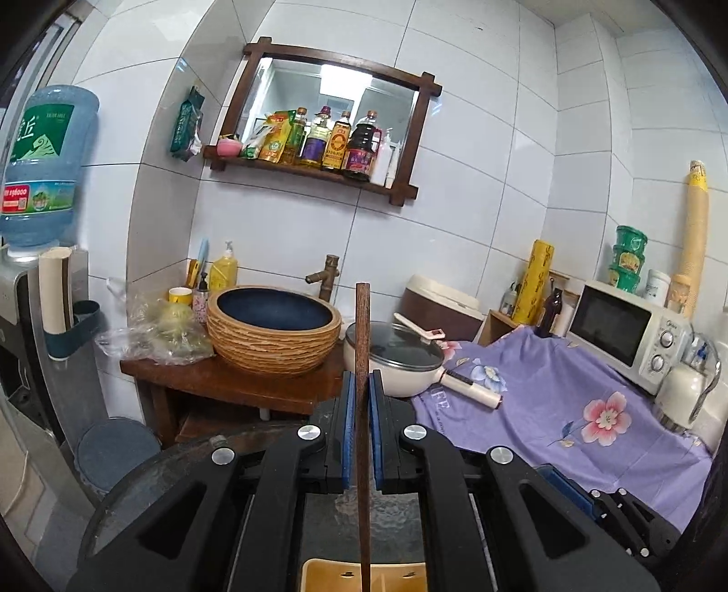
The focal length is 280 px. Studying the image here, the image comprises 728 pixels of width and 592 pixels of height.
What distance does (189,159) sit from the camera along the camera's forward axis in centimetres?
67.3

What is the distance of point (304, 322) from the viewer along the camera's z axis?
866 mm

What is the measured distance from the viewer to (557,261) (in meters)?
1.009

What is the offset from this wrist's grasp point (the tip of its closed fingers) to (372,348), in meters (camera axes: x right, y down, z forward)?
(0.023, 0.068, 0.556)

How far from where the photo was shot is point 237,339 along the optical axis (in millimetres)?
583

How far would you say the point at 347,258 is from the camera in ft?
3.290

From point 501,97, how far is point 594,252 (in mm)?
792

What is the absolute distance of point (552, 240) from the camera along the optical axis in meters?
1.048

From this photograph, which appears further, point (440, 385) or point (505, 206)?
point (505, 206)

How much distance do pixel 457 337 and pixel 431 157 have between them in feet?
2.208

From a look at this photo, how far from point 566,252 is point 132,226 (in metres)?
1.516

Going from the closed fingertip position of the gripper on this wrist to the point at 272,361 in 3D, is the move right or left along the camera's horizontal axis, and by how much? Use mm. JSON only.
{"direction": "left", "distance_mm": 209}

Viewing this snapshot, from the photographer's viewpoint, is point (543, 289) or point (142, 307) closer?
point (142, 307)

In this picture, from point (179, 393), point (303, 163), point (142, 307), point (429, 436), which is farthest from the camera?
point (303, 163)

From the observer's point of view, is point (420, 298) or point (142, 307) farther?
point (420, 298)

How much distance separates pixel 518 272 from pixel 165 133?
4.710 feet

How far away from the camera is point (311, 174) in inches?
32.52

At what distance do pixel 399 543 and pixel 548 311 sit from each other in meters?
0.913

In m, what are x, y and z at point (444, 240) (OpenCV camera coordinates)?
(0.319, -0.259, 1.048)

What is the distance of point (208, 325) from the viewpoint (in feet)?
2.062

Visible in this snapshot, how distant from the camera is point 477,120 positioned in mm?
909

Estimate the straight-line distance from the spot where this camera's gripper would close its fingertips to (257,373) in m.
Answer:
0.579

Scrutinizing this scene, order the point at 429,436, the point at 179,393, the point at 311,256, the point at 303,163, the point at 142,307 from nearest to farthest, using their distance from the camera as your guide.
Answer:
the point at 429,436 < the point at 142,307 < the point at 179,393 < the point at 303,163 < the point at 311,256

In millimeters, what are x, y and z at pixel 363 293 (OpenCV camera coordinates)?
(0, -6, 133)

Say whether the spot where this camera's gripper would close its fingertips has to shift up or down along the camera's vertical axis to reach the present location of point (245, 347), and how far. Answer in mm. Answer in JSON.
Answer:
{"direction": "down", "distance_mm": 58}

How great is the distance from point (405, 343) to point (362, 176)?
1.731 ft

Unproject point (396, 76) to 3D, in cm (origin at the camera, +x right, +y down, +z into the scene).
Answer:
(12.0, -85.7, 77.3)
